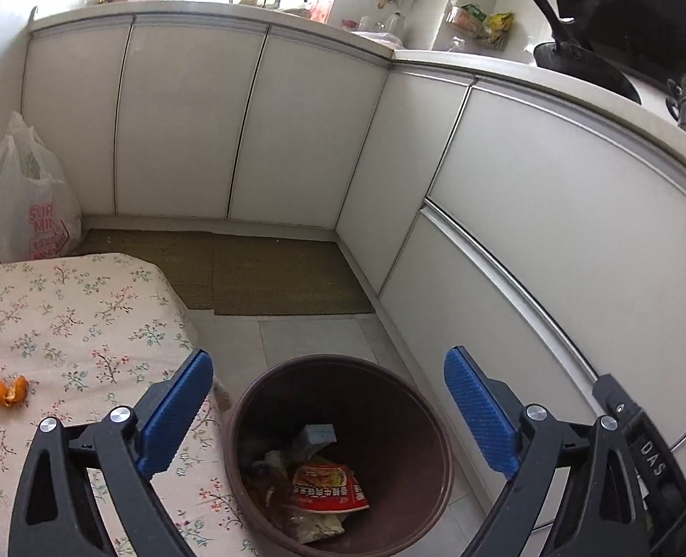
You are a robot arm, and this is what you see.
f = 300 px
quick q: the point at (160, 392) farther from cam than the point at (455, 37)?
no
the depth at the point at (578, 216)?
13.6 inches
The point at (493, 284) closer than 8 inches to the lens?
no
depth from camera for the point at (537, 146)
15.8 inches
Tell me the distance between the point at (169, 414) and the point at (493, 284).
21.4 inches
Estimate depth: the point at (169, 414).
2.8 inches
